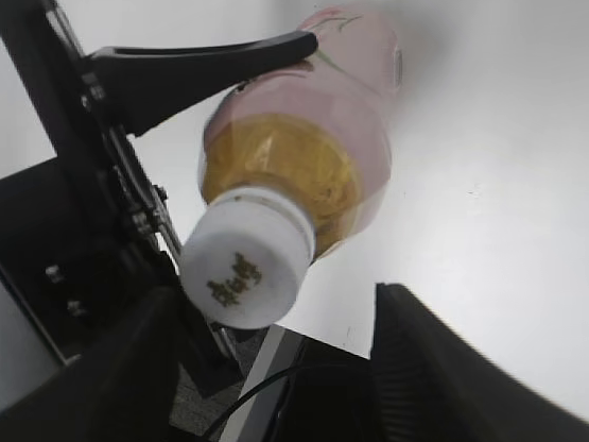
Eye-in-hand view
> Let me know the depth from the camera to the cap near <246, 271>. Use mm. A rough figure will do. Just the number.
113
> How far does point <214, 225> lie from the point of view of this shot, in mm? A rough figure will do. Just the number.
114
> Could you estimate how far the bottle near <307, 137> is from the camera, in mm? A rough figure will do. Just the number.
137
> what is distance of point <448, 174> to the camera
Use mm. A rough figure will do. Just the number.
312
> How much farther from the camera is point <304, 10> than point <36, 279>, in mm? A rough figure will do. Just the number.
176
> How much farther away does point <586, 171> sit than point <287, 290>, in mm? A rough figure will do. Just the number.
171
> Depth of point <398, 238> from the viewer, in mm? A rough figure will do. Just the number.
334
